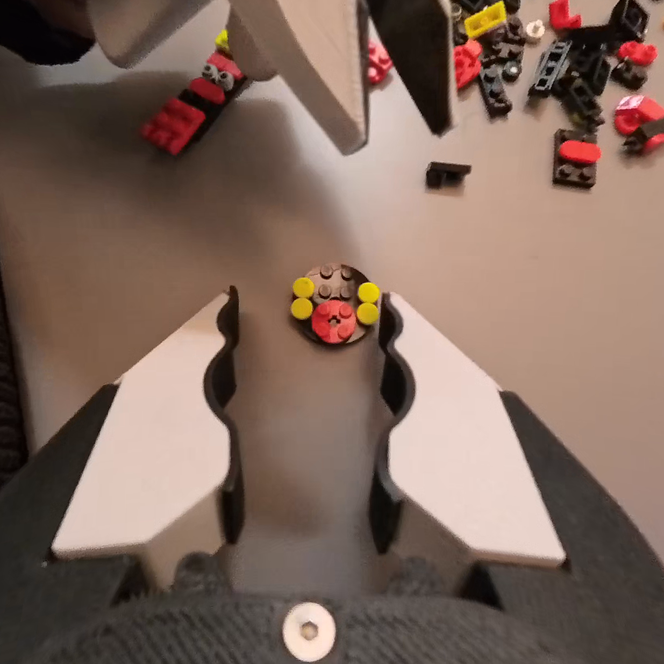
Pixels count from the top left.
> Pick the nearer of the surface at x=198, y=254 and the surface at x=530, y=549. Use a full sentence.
Comparing the surface at x=198, y=254 and the surface at x=530, y=549, the smaller distance from the camera belongs to the surface at x=530, y=549.
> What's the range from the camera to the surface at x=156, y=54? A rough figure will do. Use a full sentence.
The surface at x=156, y=54 lies at roughly 19 centimetres from the camera.
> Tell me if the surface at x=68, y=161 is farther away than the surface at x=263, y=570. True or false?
true
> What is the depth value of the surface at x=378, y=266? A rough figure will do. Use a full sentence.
The estimated depth of the surface at x=378, y=266 from the camera is 17 centimetres.
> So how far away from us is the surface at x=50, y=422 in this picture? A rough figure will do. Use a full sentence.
The image puts the surface at x=50, y=422 at a depth of 15 centimetres.
